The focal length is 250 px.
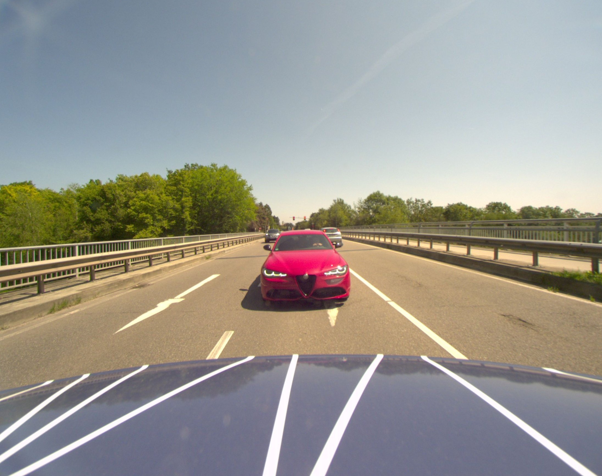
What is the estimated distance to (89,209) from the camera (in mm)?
35824

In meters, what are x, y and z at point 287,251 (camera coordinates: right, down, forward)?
(-0.40, 0.39, 7.22)

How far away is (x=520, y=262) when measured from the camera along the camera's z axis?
28.1ft

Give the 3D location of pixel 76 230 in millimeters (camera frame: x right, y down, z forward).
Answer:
(-31039, -1049, 33803)

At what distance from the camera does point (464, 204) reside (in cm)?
6065

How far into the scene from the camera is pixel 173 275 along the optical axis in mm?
9601

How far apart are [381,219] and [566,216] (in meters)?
65.8

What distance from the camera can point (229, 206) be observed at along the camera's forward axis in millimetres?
44597

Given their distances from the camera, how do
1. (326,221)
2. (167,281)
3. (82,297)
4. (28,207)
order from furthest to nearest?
(326,221), (28,207), (167,281), (82,297)

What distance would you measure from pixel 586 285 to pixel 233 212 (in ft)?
160

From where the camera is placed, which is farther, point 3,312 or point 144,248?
point 144,248

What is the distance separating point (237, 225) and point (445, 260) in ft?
142

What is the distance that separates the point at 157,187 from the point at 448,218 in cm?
6411

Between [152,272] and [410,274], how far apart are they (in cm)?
892

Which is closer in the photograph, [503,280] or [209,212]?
[503,280]

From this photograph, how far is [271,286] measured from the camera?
183 inches

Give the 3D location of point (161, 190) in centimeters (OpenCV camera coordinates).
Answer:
(-2147, -726, 3771)

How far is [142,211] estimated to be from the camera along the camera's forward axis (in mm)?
33872

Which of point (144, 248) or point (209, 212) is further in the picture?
point (209, 212)

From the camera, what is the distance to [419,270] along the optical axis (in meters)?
8.91

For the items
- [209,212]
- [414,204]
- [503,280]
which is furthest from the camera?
[414,204]

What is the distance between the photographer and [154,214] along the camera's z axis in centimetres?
3468

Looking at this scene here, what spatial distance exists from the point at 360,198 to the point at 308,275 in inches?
2118
